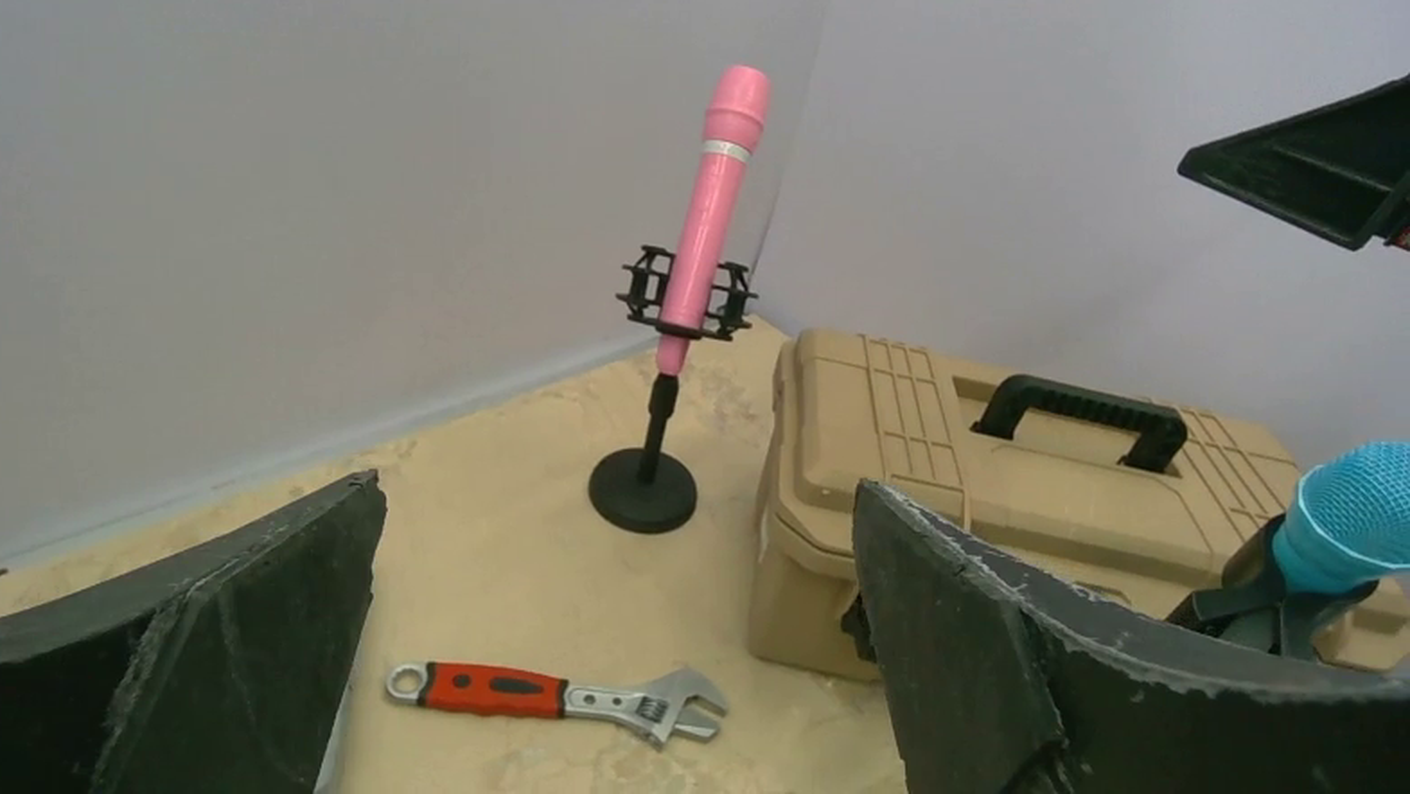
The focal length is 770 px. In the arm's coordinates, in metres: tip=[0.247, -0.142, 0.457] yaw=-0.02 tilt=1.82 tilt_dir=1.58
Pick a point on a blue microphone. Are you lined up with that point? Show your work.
Blue microphone: pixel (1344, 534)
Going straight down, the gripper lands: below the image
Gap right in the image ≈ 0.304 m
Gap up in the image ≈ 0.110 m
Image right, in the arm's axes = (cos(yaw), sin(yaw)) = (cos(-0.02), sin(-0.02)) = (1.000, -0.020)
Image up, in the arm's axes = (-sin(yaw), cos(yaw)) = (0.020, 1.000)
Move = gap right × image right + gap up × image up = 0.304 × (1.000, -0.020) + 0.110 × (0.020, 1.000) = (0.306, 0.104) m
Goal = tip + move = (0.247, -0.142) + (0.306, 0.104) = (0.553, -0.038) m
Distance to move = √(0.306² + 0.104²) = 0.323 m
Lined up (within 0.02 m)? 0.323 ≥ 0.02, so no
